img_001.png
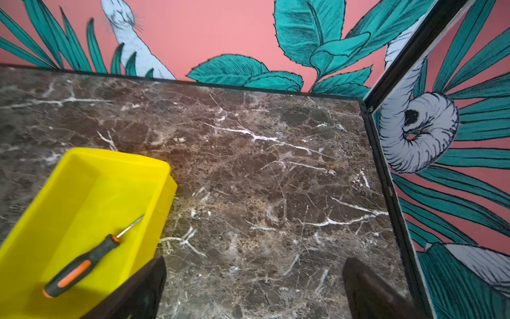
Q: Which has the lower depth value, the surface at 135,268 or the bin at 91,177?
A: the surface at 135,268
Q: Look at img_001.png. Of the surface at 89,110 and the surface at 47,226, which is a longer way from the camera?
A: the surface at 89,110
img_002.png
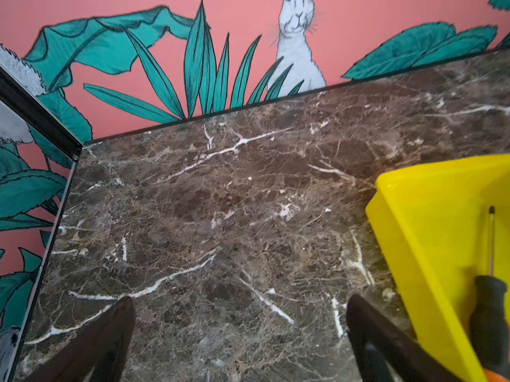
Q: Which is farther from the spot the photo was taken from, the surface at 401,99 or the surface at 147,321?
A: the surface at 401,99
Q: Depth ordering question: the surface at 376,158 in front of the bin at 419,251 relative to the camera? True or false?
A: false
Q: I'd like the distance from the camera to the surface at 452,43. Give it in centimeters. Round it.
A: 48 cm
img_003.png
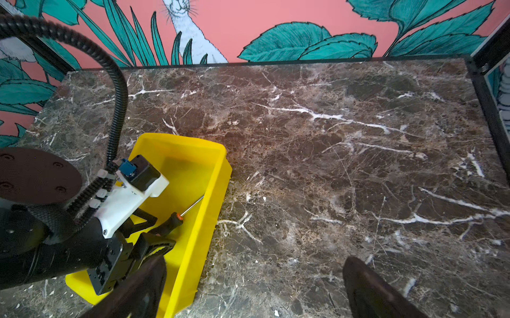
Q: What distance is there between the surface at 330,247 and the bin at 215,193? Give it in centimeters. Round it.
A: 19 cm
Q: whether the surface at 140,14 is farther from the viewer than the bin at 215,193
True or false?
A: true
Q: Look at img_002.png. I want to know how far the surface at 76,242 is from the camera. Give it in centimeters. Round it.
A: 35 cm
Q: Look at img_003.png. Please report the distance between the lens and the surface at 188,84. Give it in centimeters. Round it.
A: 49 cm
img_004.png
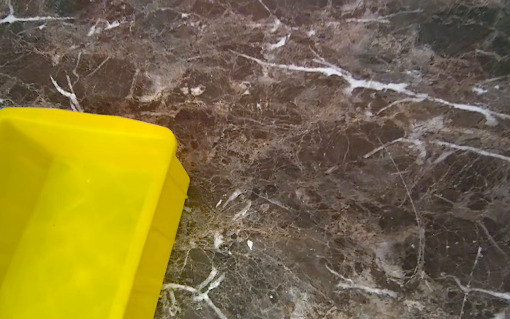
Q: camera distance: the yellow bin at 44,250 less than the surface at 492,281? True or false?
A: false
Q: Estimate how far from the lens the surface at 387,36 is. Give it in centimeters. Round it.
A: 36 cm
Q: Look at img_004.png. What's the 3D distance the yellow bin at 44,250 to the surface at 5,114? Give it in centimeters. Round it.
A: 12 cm
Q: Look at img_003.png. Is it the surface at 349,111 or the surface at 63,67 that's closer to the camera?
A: the surface at 349,111
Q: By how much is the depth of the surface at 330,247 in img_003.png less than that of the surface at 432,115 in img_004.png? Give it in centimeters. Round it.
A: 4 cm
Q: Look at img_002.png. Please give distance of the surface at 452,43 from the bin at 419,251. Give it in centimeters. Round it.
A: 50 cm
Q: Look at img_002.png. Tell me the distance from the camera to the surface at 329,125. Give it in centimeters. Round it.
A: 43 cm
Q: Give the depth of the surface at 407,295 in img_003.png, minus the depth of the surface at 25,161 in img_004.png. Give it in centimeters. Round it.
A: -5 cm
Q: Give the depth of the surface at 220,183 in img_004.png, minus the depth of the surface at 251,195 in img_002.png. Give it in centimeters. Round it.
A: -6 cm
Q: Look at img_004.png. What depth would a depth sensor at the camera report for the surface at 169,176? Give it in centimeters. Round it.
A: 25 cm
